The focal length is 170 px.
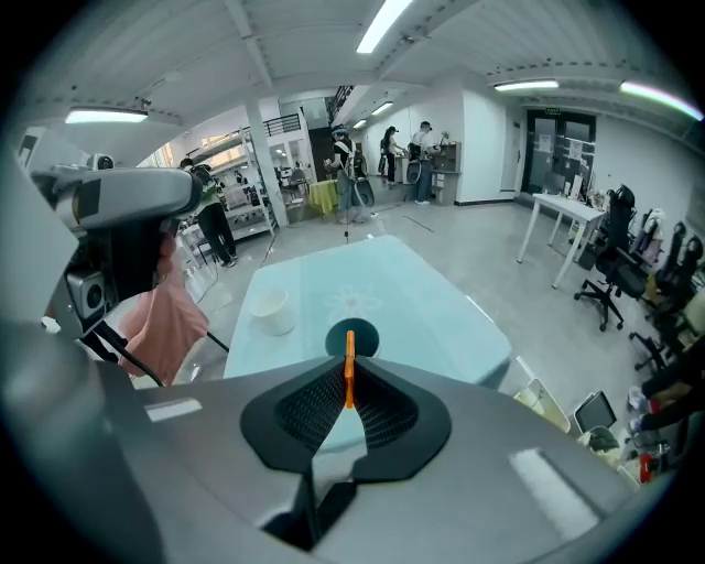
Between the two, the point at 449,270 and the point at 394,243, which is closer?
the point at 394,243

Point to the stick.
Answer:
(348, 362)

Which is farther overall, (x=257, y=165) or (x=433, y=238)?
(x=257, y=165)

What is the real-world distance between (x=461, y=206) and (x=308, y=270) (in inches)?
146.89

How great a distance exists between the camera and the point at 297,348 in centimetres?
35.0

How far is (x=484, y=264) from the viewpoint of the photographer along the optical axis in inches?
59.12

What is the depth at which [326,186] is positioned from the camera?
2.602 metres

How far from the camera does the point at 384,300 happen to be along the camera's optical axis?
1.411 ft

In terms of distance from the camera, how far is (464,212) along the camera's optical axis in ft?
8.971

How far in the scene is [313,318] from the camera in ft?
1.358

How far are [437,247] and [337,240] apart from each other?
135.6 cm

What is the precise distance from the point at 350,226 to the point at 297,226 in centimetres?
119.0

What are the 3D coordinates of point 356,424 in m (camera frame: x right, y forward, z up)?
(0.007, 0.229, -0.252)

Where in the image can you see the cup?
[365,335]

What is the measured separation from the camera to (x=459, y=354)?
0.927 feet

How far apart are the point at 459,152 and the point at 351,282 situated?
3750 millimetres

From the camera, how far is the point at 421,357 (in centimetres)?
29.6

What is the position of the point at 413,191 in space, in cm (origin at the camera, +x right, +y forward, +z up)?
(139.3, 340.4, 195.9)

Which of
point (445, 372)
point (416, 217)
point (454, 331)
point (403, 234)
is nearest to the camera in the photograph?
point (445, 372)
